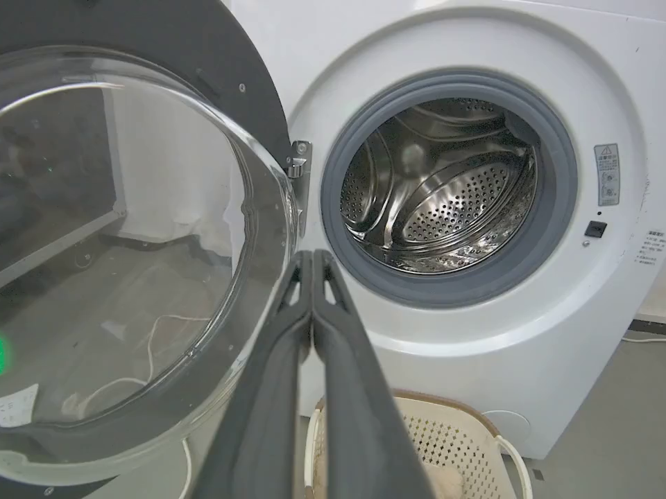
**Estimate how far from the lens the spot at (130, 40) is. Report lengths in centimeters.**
22.1

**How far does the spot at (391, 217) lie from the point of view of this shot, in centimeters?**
87.9

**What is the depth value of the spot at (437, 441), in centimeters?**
60.7

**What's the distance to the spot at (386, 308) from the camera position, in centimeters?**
55.5

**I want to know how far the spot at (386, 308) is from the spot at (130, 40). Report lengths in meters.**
0.469

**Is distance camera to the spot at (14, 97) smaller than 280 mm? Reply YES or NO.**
YES

